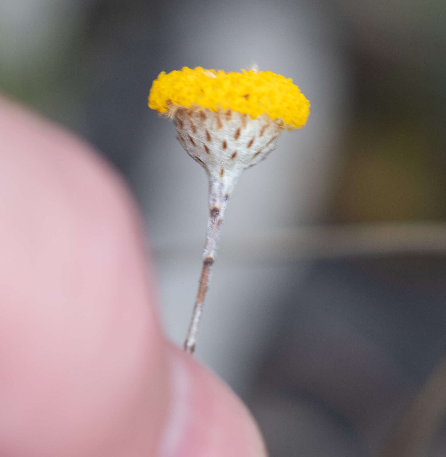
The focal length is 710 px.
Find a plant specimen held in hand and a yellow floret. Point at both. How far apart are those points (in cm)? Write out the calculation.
Plant specimen held in hand: pixel (226, 135), depth ~ 4.4 cm
Yellow floret: pixel (231, 94), depth ~ 4.4 cm
Offset in the image plane ~ 0.2 cm
Depth offset = 4.4 - 4.4 = 0.0 cm
Straight-line distance = sqrt(offset in the image plane**2 + depth offset**2) = sqrt(0.2**2 + 0.0**2) = 0.2 cm
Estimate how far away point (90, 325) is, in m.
0.04
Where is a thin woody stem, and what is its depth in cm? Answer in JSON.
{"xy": [207, 256], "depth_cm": 4.5}
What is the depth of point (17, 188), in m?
0.04
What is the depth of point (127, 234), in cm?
4.6
